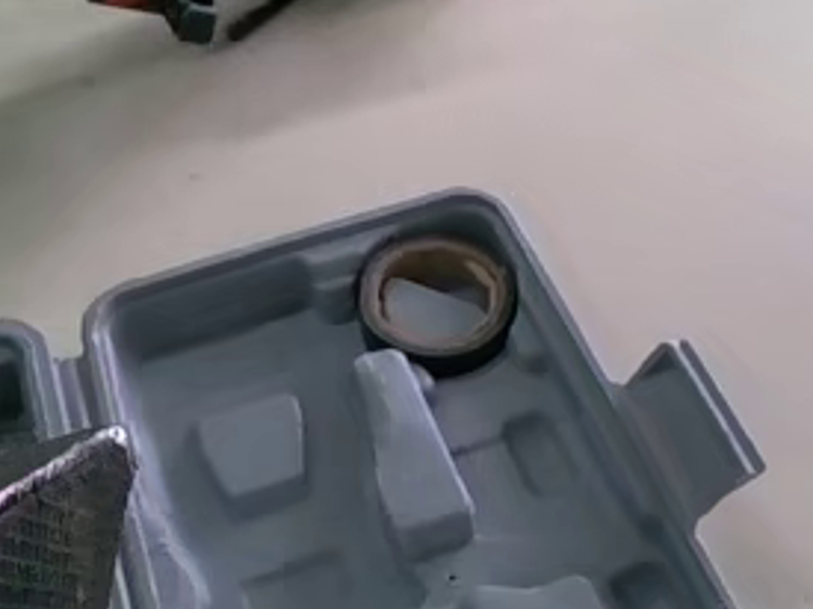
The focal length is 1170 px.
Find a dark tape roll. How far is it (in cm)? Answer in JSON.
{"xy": [447, 267], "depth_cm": 31.9}
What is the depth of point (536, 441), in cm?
28.9
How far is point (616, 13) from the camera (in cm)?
40.6
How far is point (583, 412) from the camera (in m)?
0.285
